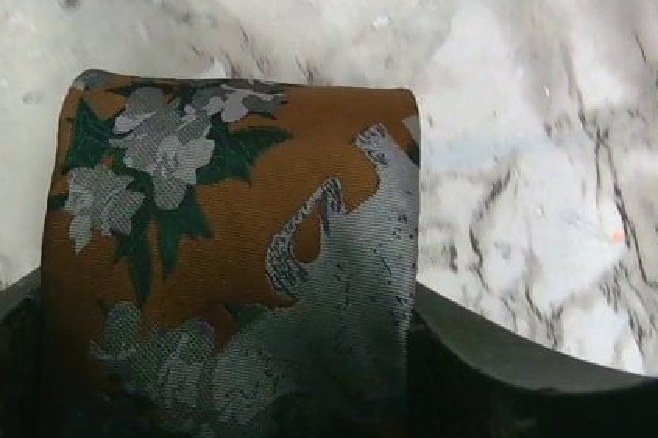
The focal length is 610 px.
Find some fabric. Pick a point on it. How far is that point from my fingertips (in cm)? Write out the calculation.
Where the fingertips would meet: pixel (221, 254), depth ~ 14.9 cm
Fabric: pixel (231, 236), depth ~ 9.9 cm
Forward = object depth - fingertip depth = 9.9 - 14.9 = -5.0 cm
Right of the fingertips ~ 0.4 cm
Down from the fingertips ~ -1.0 cm
Total distance = sqrt(forward**2 + right**2 + down**2) = sqrt((-5.0)**2 + 0.4**2 + (-1.0)**2) = 5.1 cm
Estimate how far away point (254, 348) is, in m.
0.096
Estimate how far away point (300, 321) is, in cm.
9.6
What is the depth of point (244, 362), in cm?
9.6
